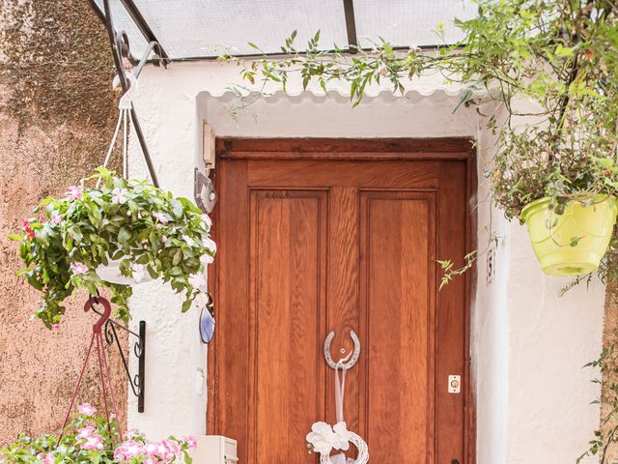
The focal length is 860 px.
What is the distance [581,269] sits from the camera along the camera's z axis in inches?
96.4

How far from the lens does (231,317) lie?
3553mm

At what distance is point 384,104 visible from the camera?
3.41 metres

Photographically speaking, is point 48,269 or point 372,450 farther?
point 372,450

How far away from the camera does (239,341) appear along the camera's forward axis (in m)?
3.54

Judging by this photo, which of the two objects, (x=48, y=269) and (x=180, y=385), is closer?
(x=48, y=269)

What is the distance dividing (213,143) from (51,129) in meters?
0.64

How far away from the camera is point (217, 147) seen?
3578mm

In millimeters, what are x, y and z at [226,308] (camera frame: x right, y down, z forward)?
(-342, 318, 3561)

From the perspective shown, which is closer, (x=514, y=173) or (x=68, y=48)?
(x=514, y=173)

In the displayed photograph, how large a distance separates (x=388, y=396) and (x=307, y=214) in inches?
32.3

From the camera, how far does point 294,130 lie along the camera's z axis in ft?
11.6

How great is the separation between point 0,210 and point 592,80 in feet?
7.44

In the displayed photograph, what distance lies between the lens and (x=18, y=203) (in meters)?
3.39

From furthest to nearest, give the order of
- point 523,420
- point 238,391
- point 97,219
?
point 238,391 → point 523,420 → point 97,219

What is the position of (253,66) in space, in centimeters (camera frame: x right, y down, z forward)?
(-17, -52, 269)

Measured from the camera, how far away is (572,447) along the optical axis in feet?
9.77

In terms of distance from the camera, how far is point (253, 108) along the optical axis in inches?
136

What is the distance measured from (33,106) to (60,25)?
0.35m

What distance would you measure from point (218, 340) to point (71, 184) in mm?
864

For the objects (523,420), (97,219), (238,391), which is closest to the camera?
(97,219)

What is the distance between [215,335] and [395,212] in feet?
2.97

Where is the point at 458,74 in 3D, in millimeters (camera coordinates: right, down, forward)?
(548, -576, 3152)
